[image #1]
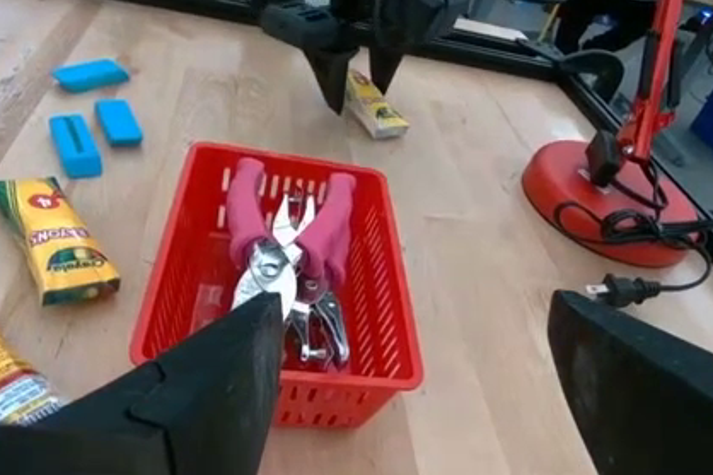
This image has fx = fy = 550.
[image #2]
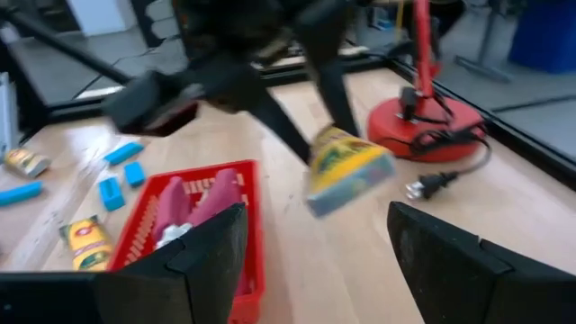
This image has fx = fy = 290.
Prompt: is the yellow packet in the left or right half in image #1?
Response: left

